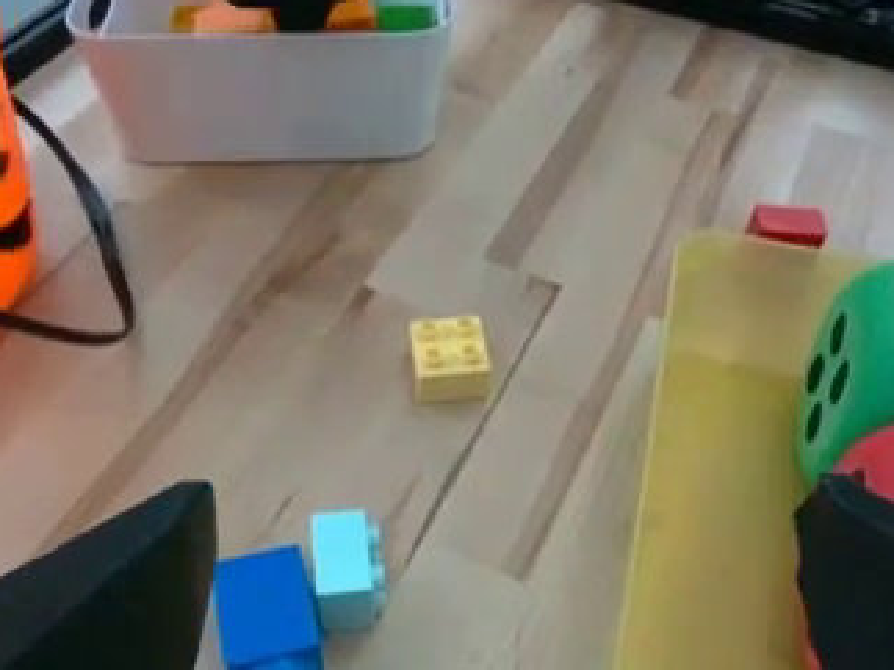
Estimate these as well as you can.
Q1. Would moving right or moving left take the gripper toward the white bin at pixel x=220, y=98?
A1. Left

Q2. Does a forward move of 70 centimeters leave the gripper's fingertips short of the white bin at pixel x=220, y=98? True or false?
A2. False

Q3. In the frame, is the block at pixel x=452, y=364 to the right or to the left of the white bin at pixel x=220, y=98?
A3. Right

Q4. In the image, is the block at pixel x=452, y=364 up or down from the white bin at pixel x=220, y=98?
A4. Down

